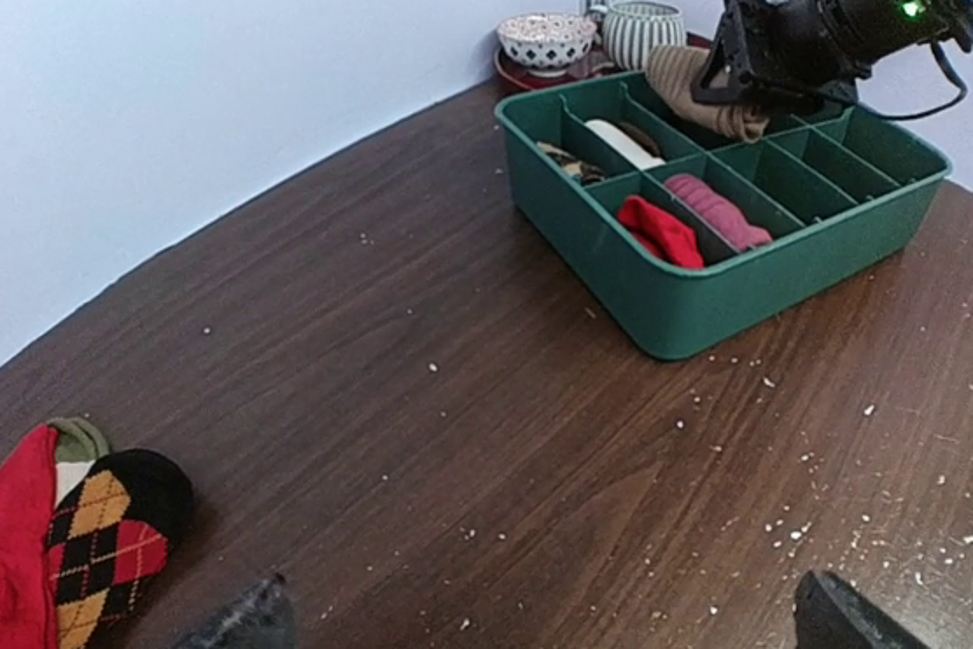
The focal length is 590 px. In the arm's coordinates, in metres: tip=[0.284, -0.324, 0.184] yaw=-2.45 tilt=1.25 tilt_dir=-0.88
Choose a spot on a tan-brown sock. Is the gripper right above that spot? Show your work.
Tan-brown sock: at (674, 67)
Where the gripper would land: below the picture
Gap right in the picture ≈ 0.095 m
Gap up in the picture ≈ 0.392 m
Picture right, in the arm's axes = (cos(yaw), sin(yaw)) = (cos(-2.45), sin(-2.45)) = (-0.770, -0.638)
Picture up, in the arm's axes = (-sin(yaw), cos(yaw)) = (0.638, -0.770)
Move = gap right × picture right + gap up × picture up = 0.095 × (-0.770, -0.638) + 0.392 × (0.638, -0.770) = (0.177, -0.362) m
Target = tip + move = (0.284, -0.324) + (0.177, -0.362) = (0.461, -0.686) m
Distance to move = √(0.177² + (-0.362)²) = 0.403 m
Lined up (within 0.02 m)? 0.403 ≥ 0.02, so no
